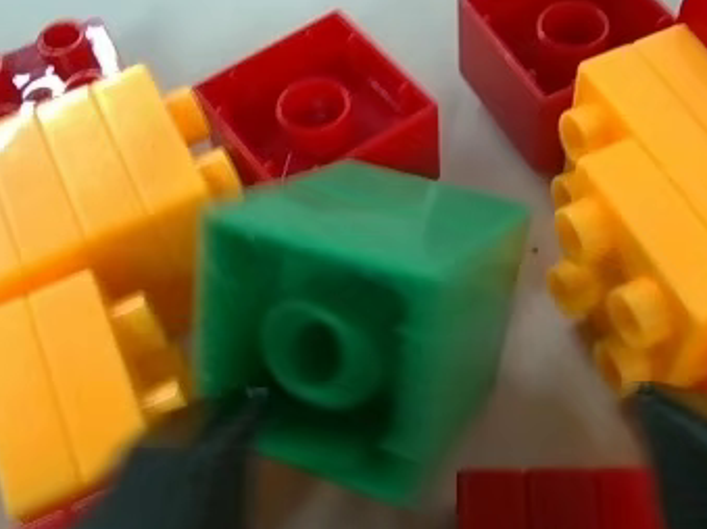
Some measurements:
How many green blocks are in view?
Just one

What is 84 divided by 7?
It is 12

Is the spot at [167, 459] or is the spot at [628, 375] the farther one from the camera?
Probably the spot at [628, 375].

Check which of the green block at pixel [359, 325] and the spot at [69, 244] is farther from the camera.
The spot at [69, 244] is deeper.

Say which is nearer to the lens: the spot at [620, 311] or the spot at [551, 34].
The spot at [620, 311] is in front.

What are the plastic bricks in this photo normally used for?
They are toys that are snapped together to build things.

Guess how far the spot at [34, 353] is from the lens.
4.4in, roughly.

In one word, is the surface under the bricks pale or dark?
Pale

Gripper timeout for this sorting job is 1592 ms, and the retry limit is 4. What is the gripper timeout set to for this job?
1592 ms

